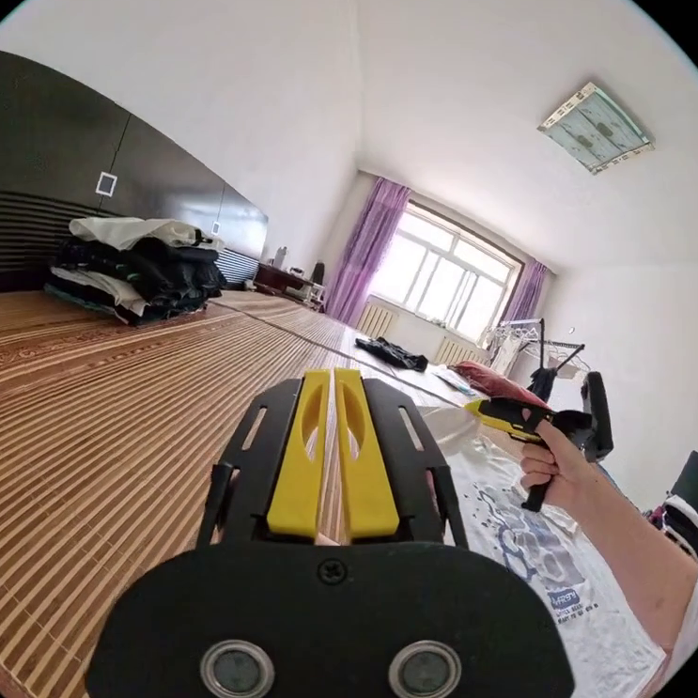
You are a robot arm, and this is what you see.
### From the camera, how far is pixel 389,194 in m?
4.00 m

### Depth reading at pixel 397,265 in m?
4.24 m

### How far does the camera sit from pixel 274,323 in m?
1.09 m

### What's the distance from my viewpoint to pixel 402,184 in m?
4.00 m

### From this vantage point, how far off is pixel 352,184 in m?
4.07 m

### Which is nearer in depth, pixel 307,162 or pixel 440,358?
pixel 307,162

